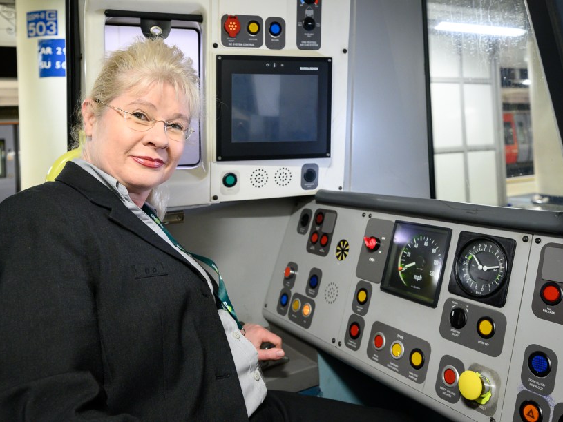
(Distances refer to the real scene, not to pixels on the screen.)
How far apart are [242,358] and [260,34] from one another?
4.12 ft

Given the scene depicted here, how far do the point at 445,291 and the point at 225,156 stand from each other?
948 mm

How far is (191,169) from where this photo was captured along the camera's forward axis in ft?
6.60

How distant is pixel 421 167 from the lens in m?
2.44

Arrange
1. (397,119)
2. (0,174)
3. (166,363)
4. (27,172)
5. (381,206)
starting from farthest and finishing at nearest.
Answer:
(0,174)
(27,172)
(397,119)
(381,206)
(166,363)

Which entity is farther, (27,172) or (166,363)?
(27,172)

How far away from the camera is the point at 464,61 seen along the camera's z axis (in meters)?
2.35

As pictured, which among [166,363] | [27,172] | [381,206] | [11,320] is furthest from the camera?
[27,172]

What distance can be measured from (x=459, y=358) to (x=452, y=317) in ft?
0.38

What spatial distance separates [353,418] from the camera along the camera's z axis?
1.57 meters

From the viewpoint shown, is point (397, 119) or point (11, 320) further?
point (397, 119)

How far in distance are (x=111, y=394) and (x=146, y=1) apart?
1.34 m

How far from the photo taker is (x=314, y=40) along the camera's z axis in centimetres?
212

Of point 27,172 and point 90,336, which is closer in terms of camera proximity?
point 90,336

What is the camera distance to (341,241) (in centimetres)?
206

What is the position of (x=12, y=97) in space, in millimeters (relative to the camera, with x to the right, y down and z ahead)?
(-3118, -1311, 6142)

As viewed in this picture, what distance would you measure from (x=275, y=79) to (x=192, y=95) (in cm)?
74

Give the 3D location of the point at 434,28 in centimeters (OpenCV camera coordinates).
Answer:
(69, -82, 242)

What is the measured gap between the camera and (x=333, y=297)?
2005mm

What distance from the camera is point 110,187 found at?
1.25 metres

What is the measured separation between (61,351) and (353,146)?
1583mm

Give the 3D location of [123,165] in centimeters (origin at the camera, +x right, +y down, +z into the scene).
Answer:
(-38, -11, 128)

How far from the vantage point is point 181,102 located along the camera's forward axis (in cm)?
134
